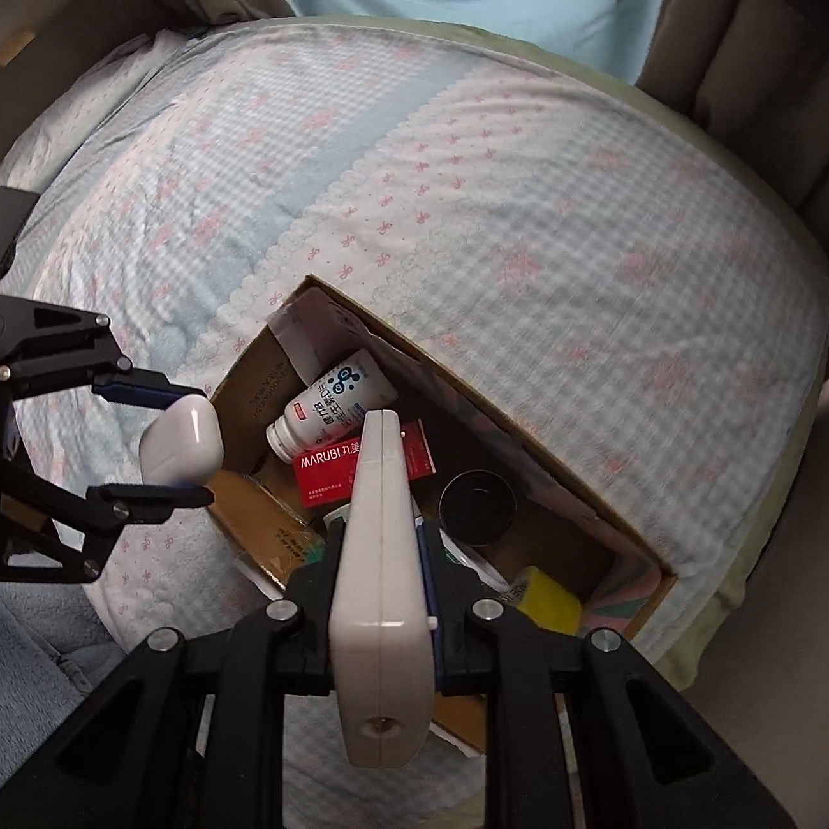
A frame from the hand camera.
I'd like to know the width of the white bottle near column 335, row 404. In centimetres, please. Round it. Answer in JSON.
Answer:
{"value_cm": 5}
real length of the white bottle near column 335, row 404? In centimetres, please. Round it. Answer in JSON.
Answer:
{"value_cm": 11}
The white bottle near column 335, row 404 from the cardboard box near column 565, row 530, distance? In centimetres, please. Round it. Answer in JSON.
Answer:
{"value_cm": 20}
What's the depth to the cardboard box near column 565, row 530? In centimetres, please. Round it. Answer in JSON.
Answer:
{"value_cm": 28}
